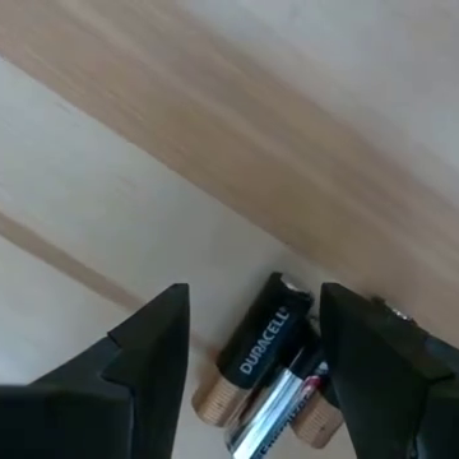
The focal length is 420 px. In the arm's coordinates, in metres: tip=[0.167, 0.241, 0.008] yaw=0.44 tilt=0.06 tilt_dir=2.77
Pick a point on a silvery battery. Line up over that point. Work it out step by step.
Silvery battery: pixel (274, 407)
Spot straight below the gripper: (249, 275)
Offset right in the image ≈ 0.009 m
Offset up in the image ≈ -0.041 m
Image right, in the arm's axes = (cos(yaw), sin(yaw)) = (cos(0.44), sin(0.44)) = (0.905, 0.426)
Image up, in the arm's axes = (-sin(yaw), cos(yaw)) = (-0.426, 0.905)
Move = offset right · image right + offset up · image up = 0.009 · (0.905, 0.426) + (-0.041) · (-0.426, 0.905) = (0.026, -0.033) m
Goal = tip + move = (0.167, 0.241) + (0.026, -0.033) = (0.193, 0.208) m
Length of the move = √(0.026² + (-0.033)²) = 0.042 m
Lined up already (within 0.02 m)? 0.042 ≥ 0.02, so no
